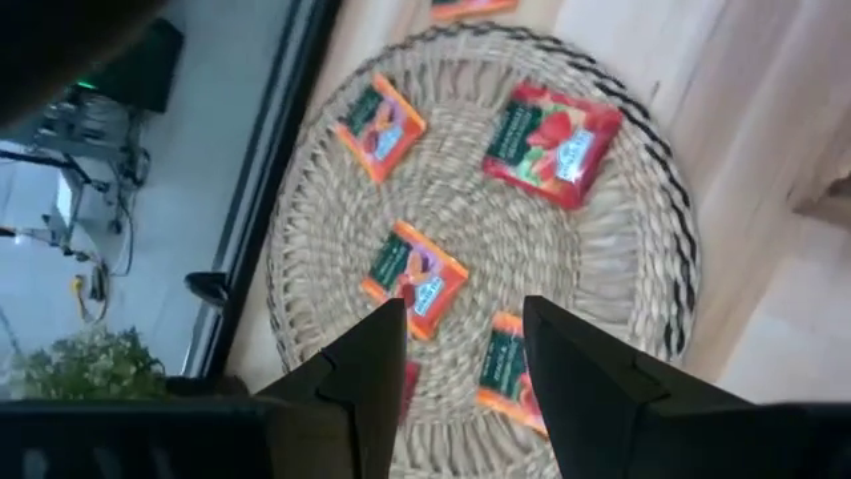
Sliding a ruler held flat across the picture from its top edge downward, which of the orange tea sachet at <418, 274> or the red strawberry sachet at <556, 131> does the ruler reach first?
A. the orange tea sachet
B. the red strawberry sachet
B
Taking image rows numbered from the top, is the row of the orange tea sachet at <418, 274> minus the row of the red strawberry sachet at <556, 131> negative or positive?
A. positive
B. negative
A
Going to the red strawberry sachet at <556, 131> and then back again, does the gripper move rightward first, in the camera's view?
A. no
B. yes
B
Which way, left or right, should the view swing so the shot moves off the red strawberry sachet at <556, 131> and onto the orange tea sachet at <418, 274>?
A. right
B. left
B
